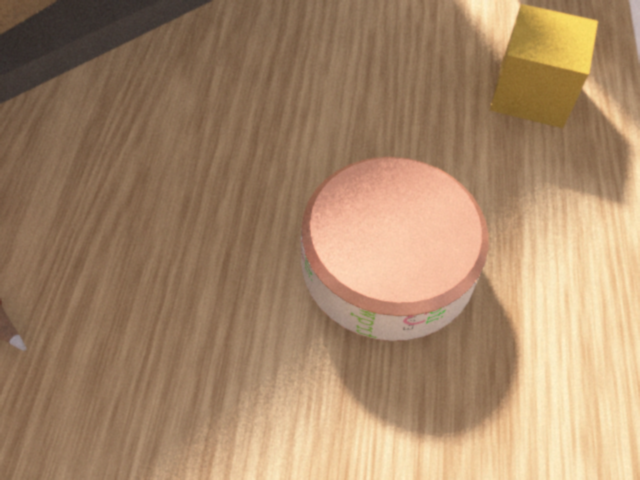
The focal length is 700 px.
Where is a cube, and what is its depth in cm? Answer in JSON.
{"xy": [544, 66], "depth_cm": 36.3}
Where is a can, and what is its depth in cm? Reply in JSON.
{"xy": [392, 248], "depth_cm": 30.9}
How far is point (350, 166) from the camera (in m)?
0.333
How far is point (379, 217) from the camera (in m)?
0.318
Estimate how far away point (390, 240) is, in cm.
31.1
